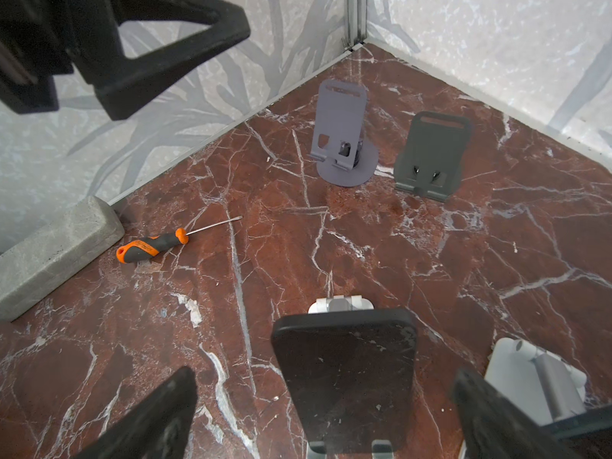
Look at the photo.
- Let me know the depth of the point at (36, 300). I need it in centimetres.
- 33.8 cm or so.
- I need the actual distance from the point at (106, 75) to the point at (36, 300), not the on-screen one. I need it in centimetres.
- It's about 36.1 cm.
- Is the point at (335, 209) farther from the camera than the point at (187, 85), or is it the other way around?
- It's the point at (187, 85).
